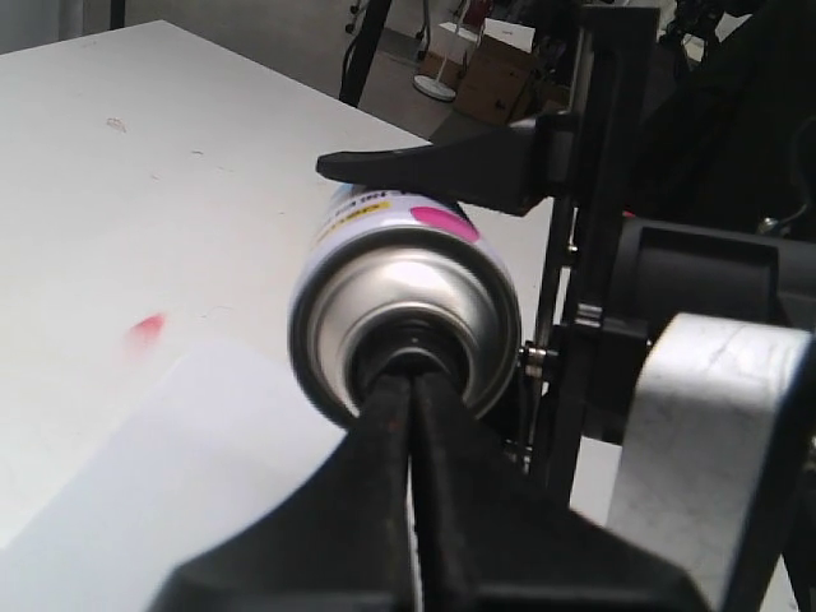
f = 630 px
* **jaw alignment to the can at (x=403, y=290):** Left by 2mm and up by 19mm.
* **TCP to the can at (x=403, y=290) along tool axis:** 33mm.
